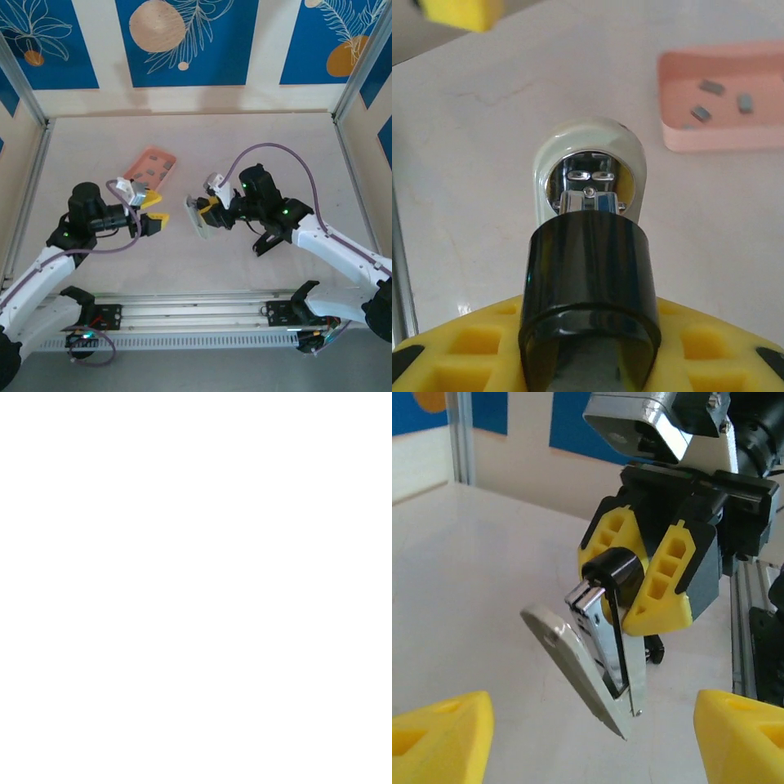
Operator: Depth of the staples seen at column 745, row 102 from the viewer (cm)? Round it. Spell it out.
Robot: thirty-seven centimetres
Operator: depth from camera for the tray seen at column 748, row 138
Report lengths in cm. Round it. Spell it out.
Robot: thirty-three centimetres
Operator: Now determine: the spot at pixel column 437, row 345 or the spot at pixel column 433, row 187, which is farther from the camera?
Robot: the spot at pixel column 433, row 187
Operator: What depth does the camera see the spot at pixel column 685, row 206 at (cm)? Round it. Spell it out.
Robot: thirty-two centimetres
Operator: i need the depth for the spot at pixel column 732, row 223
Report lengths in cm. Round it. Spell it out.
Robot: thirty-one centimetres
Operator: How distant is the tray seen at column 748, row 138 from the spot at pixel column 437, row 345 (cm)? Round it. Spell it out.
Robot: thirty-four centimetres
